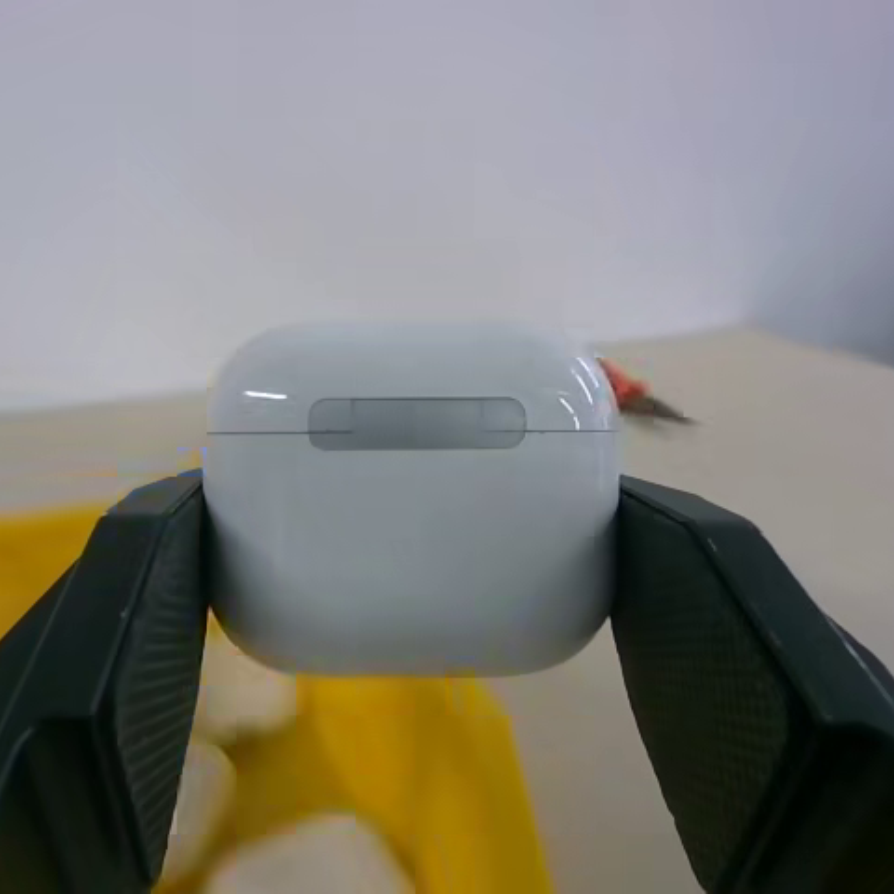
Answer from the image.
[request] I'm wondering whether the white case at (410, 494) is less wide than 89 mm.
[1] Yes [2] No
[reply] 1
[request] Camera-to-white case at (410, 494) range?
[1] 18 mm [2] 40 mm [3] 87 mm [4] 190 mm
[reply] 3
